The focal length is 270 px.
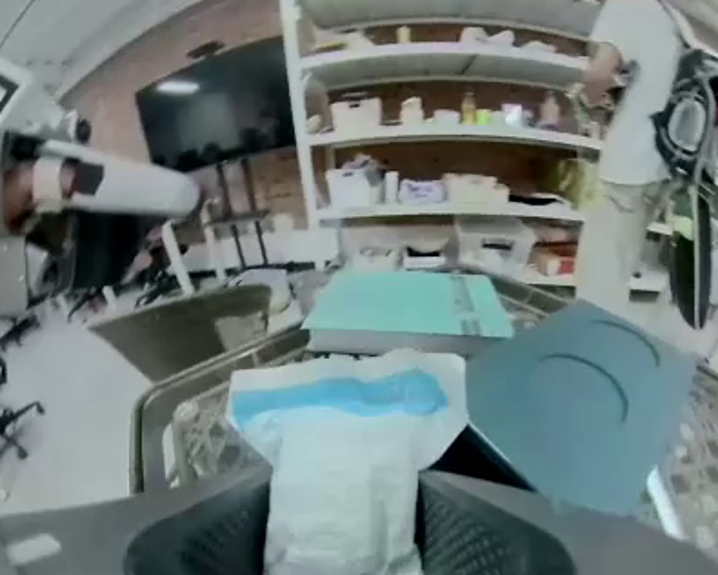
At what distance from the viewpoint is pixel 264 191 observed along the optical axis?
2320mm

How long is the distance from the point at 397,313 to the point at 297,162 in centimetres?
216.6

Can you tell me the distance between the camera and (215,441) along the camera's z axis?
242 millimetres

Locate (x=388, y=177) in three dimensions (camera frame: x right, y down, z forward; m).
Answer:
(0.169, -0.644, 1.587)

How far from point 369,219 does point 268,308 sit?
1.60 metres

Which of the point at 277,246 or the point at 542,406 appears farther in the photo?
the point at 277,246

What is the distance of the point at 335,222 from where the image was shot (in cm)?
227.8

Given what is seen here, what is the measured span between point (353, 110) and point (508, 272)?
49.16 inches

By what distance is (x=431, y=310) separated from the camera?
357 millimetres

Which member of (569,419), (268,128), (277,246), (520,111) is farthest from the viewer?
(277,246)

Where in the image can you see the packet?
(353, 461)

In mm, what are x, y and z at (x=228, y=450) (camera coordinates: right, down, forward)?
(-137, 164, 233)

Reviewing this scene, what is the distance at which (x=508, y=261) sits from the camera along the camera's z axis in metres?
1.52

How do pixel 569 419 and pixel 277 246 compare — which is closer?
pixel 569 419

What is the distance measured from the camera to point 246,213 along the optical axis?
1971 millimetres

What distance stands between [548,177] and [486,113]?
2.391 ft

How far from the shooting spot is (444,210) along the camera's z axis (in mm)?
1555

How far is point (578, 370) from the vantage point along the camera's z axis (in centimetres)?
19.0
